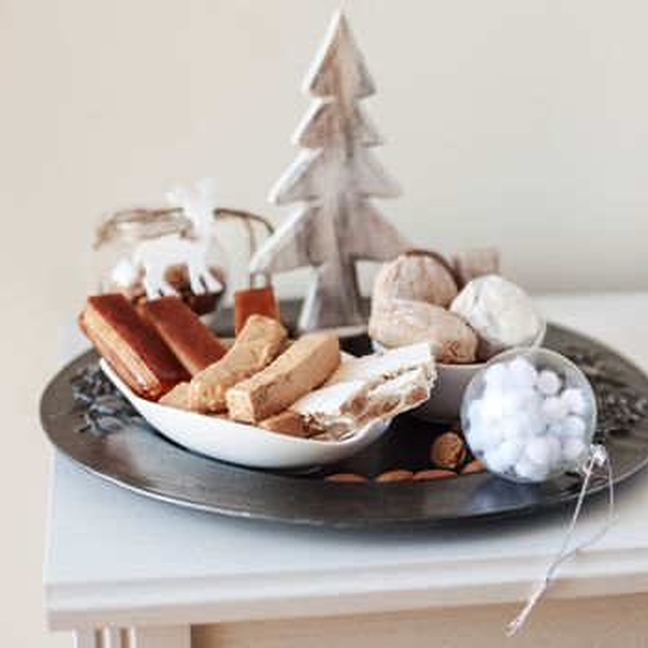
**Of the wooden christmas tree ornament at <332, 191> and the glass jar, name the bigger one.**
the wooden christmas tree ornament

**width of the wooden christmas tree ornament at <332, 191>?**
8 centimetres

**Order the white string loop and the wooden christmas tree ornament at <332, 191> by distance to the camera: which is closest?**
the white string loop

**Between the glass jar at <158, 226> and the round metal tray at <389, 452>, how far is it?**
24 centimetres

